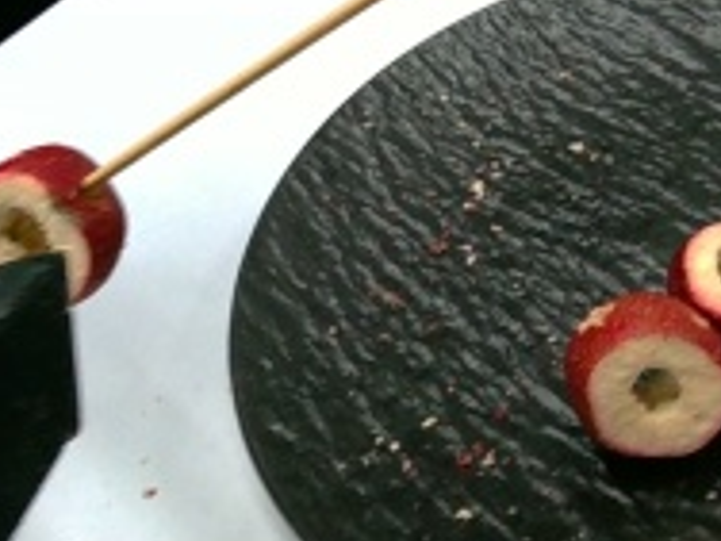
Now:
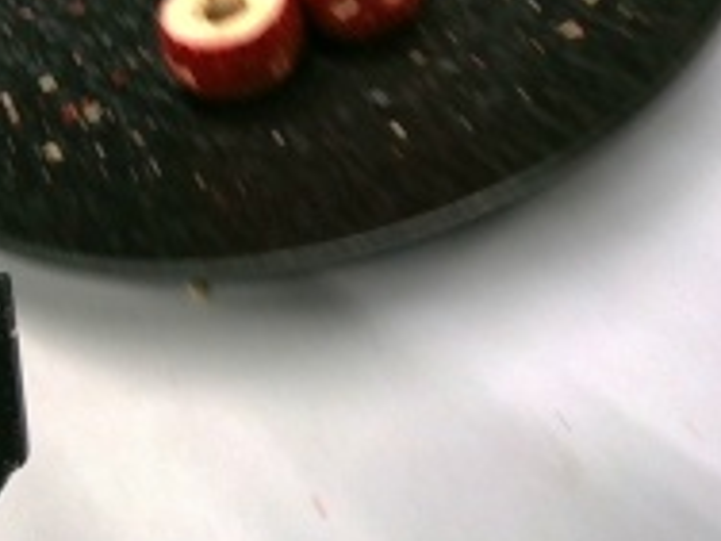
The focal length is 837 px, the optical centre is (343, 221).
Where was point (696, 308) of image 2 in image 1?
out of view
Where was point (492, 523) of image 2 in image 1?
out of view
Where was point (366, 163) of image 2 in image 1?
out of view
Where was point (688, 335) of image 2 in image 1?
out of view
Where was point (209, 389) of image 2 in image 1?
out of view
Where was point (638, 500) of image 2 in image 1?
out of view
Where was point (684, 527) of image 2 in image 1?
out of view
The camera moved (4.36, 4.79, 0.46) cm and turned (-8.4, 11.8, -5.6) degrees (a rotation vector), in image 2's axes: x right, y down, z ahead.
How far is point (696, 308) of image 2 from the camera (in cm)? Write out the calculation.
Same point in image 1: out of view, so can't triangulate
Depth by eye ≈ 14.4 cm
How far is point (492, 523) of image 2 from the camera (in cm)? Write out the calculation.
Same point in image 1: out of view, so can't triangulate
Depth by eye ≈ 13.0 cm
